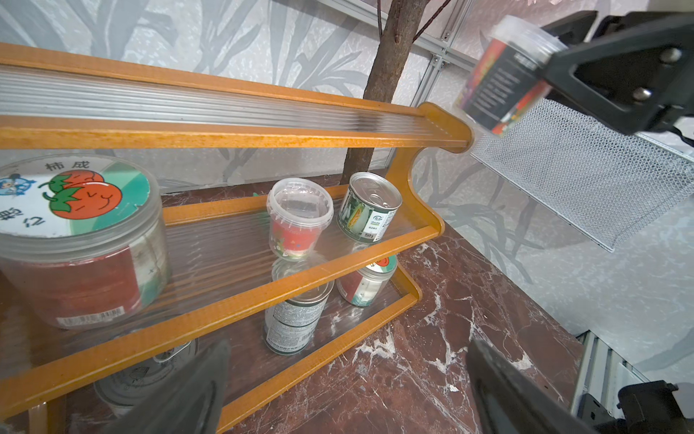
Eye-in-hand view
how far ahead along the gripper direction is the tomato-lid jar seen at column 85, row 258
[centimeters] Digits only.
5.2
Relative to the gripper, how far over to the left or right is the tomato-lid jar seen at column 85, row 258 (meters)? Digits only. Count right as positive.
-0.149
